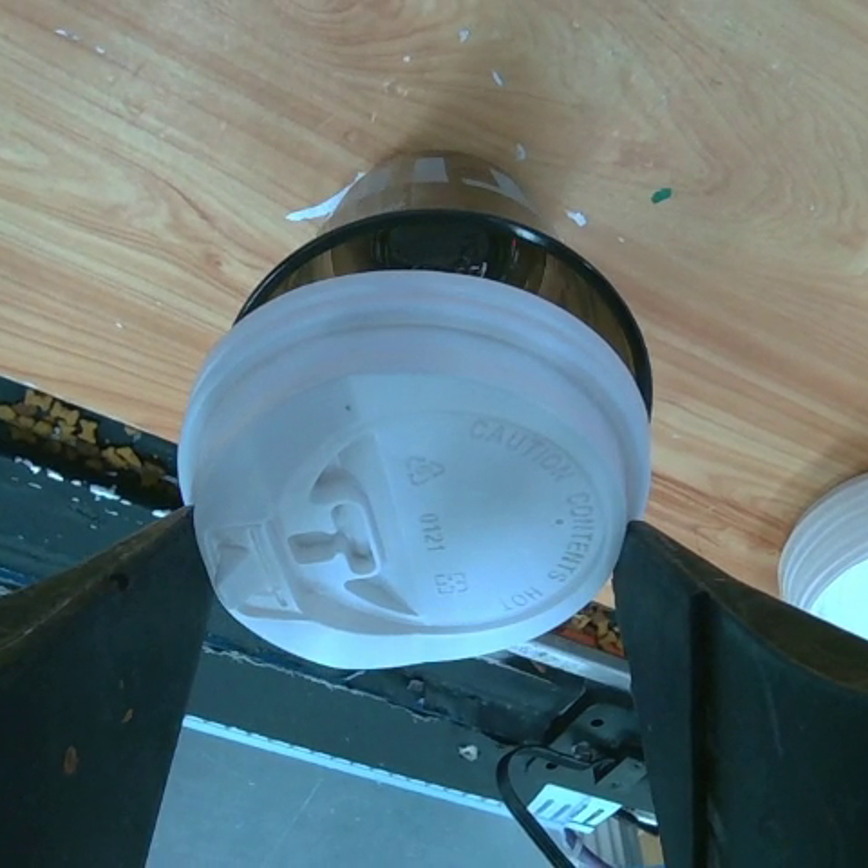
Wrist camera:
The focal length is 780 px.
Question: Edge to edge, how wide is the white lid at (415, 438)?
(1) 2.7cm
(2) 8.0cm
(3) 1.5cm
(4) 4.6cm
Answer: 2

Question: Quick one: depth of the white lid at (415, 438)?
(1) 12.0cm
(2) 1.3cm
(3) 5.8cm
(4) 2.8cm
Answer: 1

